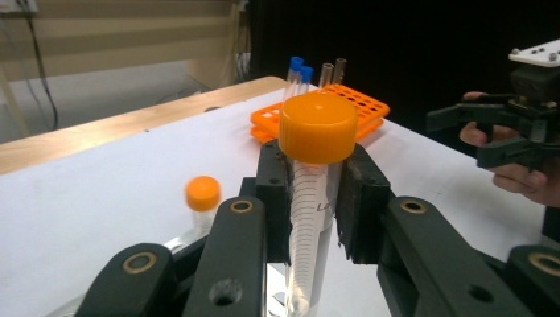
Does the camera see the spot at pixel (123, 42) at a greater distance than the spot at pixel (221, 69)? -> no
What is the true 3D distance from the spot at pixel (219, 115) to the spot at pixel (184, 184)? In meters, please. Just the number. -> 0.182
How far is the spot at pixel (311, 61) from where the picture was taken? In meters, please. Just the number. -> 1.393
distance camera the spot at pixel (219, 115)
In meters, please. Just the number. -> 0.501
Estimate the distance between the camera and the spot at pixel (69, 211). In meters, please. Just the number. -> 0.296
